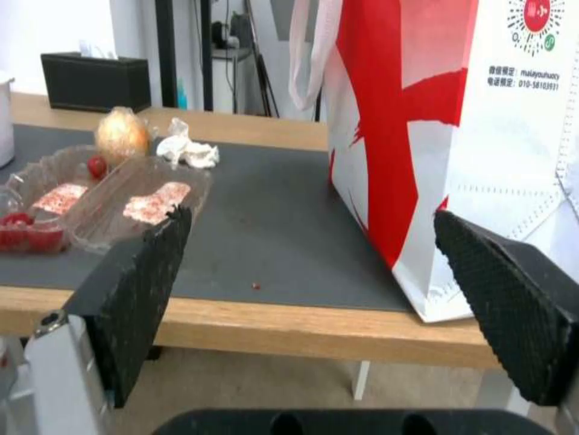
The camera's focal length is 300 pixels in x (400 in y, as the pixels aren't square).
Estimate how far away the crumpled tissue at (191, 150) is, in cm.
50.0
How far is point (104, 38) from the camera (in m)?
0.85
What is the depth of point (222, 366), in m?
1.14
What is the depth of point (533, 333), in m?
0.08
